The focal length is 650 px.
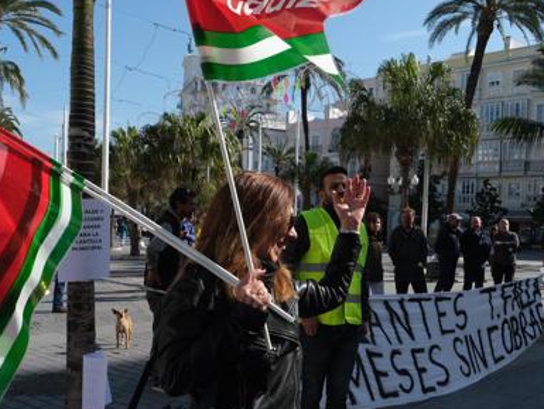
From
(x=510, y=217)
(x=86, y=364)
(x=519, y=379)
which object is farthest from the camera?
(x=510, y=217)

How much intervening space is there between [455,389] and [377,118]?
1335 cm

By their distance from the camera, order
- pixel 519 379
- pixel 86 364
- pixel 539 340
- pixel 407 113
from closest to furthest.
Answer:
1. pixel 86 364
2. pixel 519 379
3. pixel 539 340
4. pixel 407 113

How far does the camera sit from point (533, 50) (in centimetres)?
5594

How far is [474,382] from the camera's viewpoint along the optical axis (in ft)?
19.6

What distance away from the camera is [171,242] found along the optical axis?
2.04 metres

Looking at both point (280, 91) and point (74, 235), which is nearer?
point (74, 235)

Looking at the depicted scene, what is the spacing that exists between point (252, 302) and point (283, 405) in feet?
1.43

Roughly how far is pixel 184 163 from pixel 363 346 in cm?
1702

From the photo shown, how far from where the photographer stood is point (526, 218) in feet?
182

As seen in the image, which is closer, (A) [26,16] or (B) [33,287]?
(B) [33,287]

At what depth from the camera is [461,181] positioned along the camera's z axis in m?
61.7

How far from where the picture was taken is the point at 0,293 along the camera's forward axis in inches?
86.0

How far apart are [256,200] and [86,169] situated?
256 cm

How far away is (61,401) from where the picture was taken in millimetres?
5626

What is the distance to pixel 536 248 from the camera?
4768 cm

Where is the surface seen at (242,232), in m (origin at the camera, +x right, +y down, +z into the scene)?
(-0.09, 0.09, 2.05)

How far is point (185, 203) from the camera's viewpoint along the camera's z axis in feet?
18.7

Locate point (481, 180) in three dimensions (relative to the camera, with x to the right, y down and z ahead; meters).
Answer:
(19.59, -2.26, 59.63)

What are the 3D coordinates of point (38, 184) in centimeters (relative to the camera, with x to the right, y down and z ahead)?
(-77, -7, 222)

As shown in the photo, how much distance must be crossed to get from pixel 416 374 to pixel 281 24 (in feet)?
12.7

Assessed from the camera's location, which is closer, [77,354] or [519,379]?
[77,354]

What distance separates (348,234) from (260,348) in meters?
0.95
